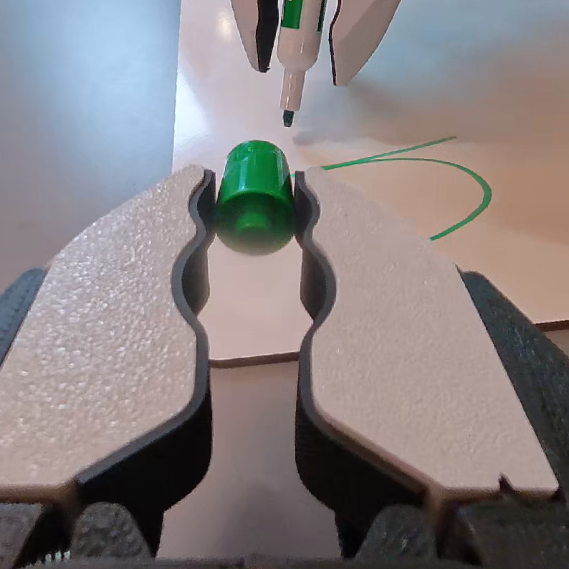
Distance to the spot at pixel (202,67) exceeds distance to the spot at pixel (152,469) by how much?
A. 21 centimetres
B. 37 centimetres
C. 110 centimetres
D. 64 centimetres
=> A. 21 centimetres
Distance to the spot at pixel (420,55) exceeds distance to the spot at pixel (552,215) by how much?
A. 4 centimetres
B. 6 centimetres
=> B. 6 centimetres
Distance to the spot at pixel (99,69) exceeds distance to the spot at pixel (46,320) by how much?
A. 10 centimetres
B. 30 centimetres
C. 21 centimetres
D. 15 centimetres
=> C. 21 centimetres
